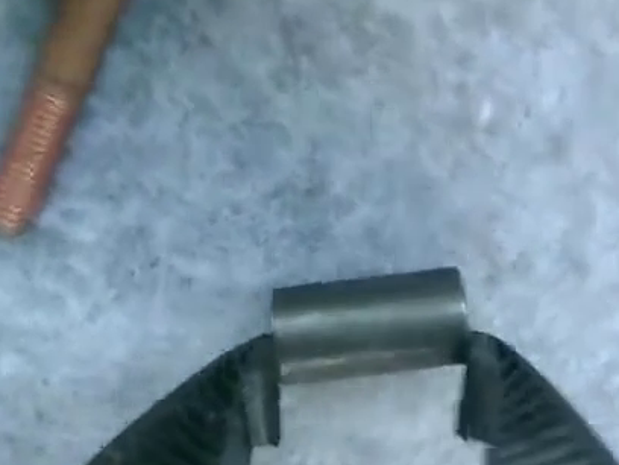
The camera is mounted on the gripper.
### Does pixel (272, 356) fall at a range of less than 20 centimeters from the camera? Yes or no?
yes

